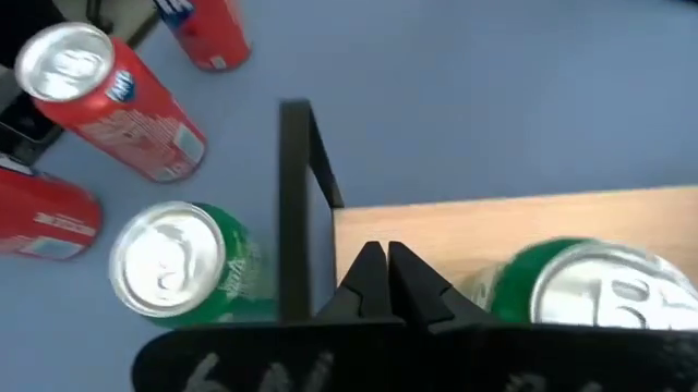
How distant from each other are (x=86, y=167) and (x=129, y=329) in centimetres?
15.4

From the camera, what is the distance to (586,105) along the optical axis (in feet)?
1.07

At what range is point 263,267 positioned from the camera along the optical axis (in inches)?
8.49

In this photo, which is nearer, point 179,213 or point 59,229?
point 179,213

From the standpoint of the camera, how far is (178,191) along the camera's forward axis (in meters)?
0.31

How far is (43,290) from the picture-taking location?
28.3 cm

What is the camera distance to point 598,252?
0.394ft

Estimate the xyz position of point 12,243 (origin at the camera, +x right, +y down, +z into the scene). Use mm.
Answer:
(-231, 31, 235)

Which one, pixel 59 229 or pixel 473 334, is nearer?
pixel 473 334

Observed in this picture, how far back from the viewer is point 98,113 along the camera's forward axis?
0.21 meters

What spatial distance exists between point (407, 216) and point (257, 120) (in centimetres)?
17.3

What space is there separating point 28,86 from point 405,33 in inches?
11.98

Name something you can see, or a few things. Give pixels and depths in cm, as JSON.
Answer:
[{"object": "black rail", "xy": [291, 207], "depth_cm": 11.6}]

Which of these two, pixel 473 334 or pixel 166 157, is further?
pixel 166 157

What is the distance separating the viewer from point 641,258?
0.12 metres

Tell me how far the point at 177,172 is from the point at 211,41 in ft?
0.39

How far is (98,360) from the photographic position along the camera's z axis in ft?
0.87

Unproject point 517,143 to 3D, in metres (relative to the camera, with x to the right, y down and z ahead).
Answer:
(0.147, -0.049, 0.314)
